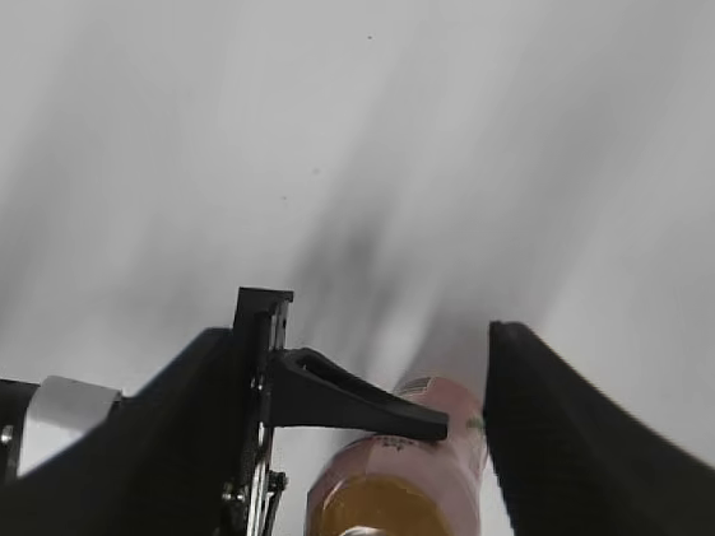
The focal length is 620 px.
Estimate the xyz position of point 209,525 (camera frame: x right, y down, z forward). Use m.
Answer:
(-0.024, 0.042, 0.105)

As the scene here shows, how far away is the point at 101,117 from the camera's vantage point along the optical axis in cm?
45.0

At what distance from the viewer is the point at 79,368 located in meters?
0.454

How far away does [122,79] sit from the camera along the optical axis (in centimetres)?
44.4

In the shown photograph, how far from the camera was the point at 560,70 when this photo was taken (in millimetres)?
364

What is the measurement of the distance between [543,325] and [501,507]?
4.33 inches

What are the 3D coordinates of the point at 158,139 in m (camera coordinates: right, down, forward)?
(-0.139, -0.090, 0.438)

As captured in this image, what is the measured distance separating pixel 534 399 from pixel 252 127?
0.359 m

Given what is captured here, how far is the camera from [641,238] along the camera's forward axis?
35.3 centimetres

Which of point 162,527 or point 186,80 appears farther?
point 186,80

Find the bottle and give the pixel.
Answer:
(405,481)

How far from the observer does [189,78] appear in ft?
1.413

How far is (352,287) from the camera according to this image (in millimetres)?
400

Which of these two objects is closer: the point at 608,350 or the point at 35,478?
the point at 35,478

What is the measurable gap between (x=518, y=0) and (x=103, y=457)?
14.49 inches

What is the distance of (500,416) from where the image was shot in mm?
109

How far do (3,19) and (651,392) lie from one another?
20.26 inches

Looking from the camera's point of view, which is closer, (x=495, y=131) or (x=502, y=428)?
(x=502, y=428)
